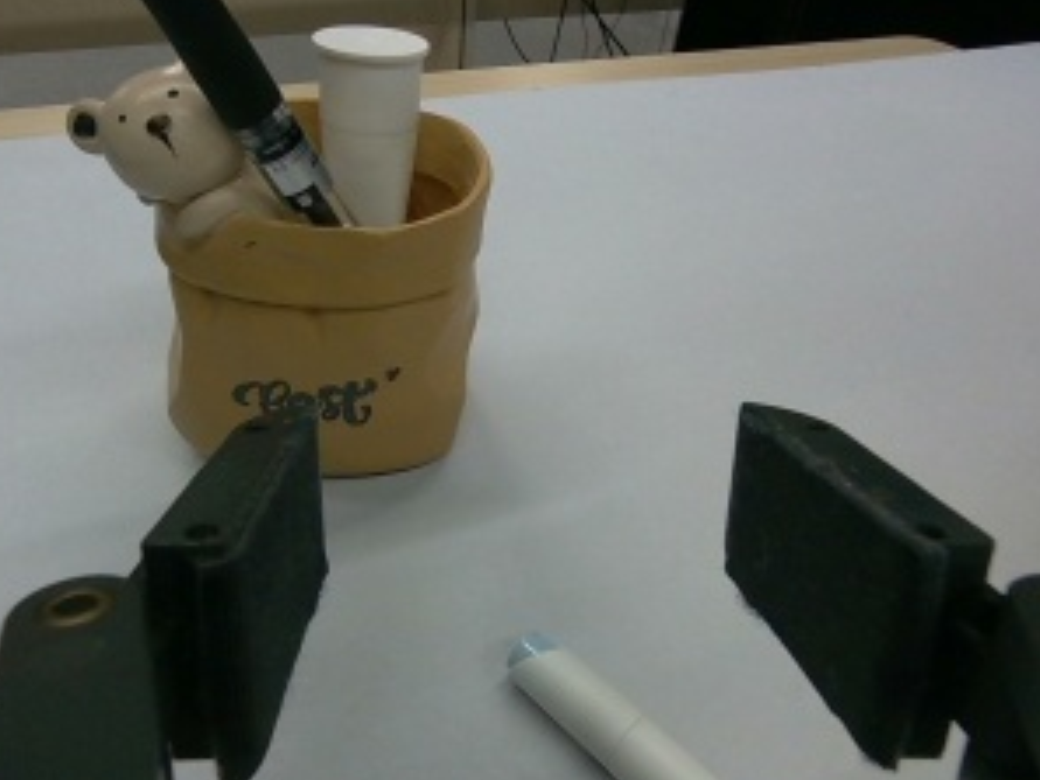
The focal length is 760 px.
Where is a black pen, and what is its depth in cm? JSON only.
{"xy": [239, 92], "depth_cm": 13.3}
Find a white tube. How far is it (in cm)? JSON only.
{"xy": [372, 120], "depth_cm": 17.6}
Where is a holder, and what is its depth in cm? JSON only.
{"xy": [327, 316], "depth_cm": 16.5}
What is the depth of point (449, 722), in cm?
16.0
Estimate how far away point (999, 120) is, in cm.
44.9
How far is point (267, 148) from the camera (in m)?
0.141
